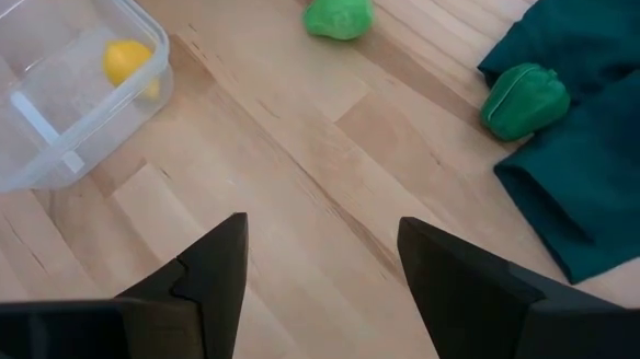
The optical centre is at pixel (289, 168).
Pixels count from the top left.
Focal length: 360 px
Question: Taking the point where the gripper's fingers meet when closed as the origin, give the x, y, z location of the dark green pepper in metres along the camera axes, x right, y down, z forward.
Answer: (0.161, -0.067, 0.145)

